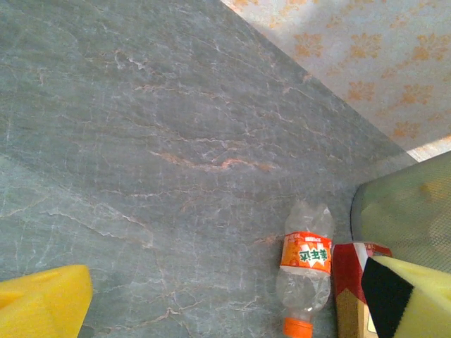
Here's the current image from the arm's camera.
> How far are the gripper fingertips from the orange-labelled bottle near (305, 272) in mm?
248 mm
